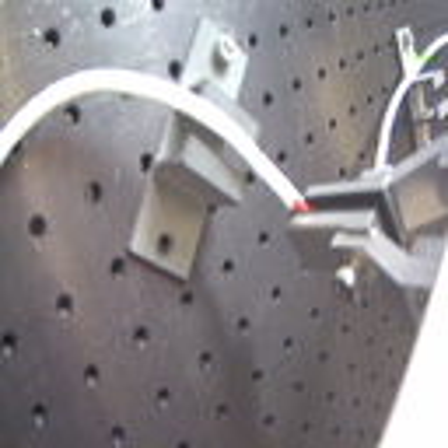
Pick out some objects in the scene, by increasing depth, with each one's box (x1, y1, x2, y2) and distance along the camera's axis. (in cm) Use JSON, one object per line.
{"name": "grey plastic bracket", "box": [130, 18, 259, 280], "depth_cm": 14.0}
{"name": "grey plastic bracket", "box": [396, 28, 444, 150], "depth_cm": 28.0}

